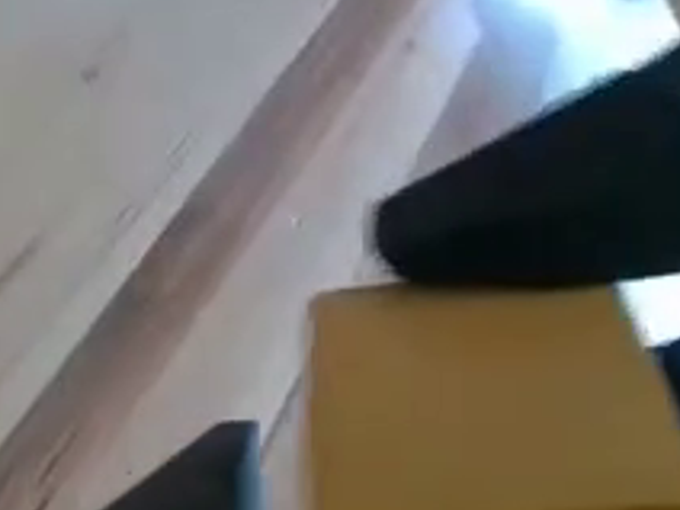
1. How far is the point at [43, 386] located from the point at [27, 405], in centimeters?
Approx. 0.4 cm.
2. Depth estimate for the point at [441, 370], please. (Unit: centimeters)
Approx. 9.0 cm.
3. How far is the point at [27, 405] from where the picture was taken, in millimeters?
Approx. 168 mm.
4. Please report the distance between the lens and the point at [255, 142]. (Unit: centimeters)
Approx. 22.8 cm.
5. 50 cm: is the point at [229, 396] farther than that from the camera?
Nope.
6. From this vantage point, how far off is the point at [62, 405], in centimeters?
Approx. 17.3 cm.
